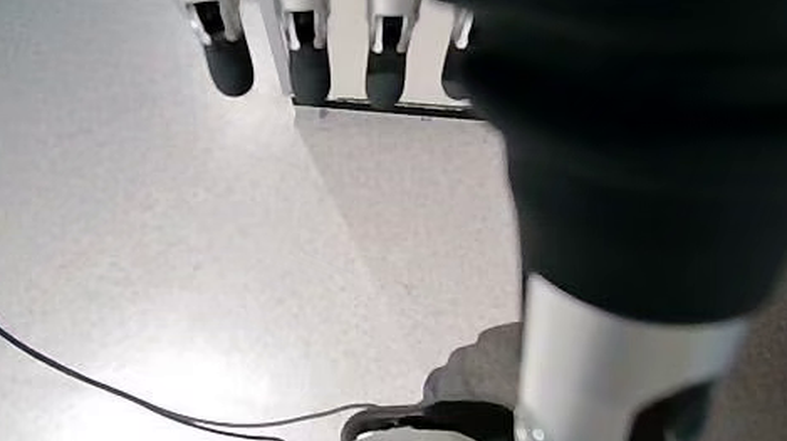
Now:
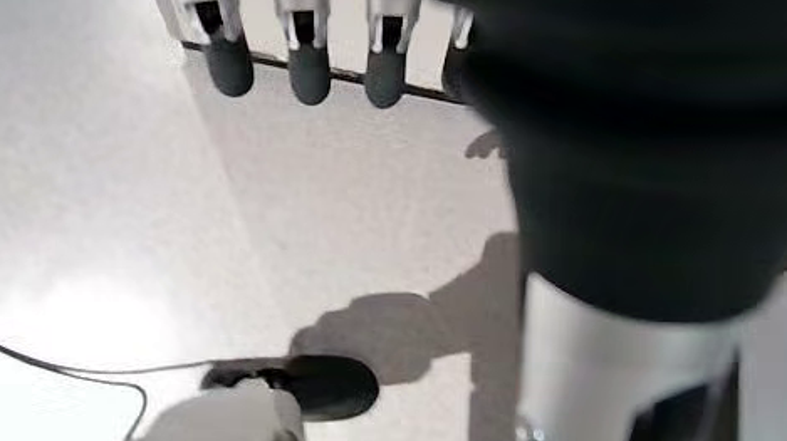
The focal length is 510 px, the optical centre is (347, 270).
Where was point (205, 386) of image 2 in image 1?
[350, 435]
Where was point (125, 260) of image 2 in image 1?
[257, 312]
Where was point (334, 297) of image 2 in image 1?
[465, 337]
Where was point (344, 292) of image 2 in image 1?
[475, 330]
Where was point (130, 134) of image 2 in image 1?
[253, 191]
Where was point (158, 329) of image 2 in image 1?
[294, 379]
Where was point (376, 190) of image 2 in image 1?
[500, 223]
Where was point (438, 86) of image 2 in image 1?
hidden
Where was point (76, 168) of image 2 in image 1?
[207, 227]
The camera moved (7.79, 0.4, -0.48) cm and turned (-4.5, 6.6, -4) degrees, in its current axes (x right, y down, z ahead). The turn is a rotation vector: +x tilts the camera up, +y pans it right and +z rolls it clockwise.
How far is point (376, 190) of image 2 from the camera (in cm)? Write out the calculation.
In image 1: (500, 223)
Lens distortion: small
With the camera's turn undone = (500, 223) rotated by (4.5, -6.6, 4) degrees = (443, 193)
Shift in x = 443 − 376 = 67 px
Pixels from centre = 443 − 347 = 96 px
Depth = (focal length × move right − pixels from centre × move ahead) ÷ shift = (510 × 7.79 − 96 × (-0.48)) ÷ 67 = (3972.9 − (-46.08)) ÷ 67 = 4018.98 ÷ 67 = 60.0 cm
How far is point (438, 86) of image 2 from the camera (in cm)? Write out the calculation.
In image 1: hidden, so can't triangulate
Depth by eye ≈ 62.7 cm
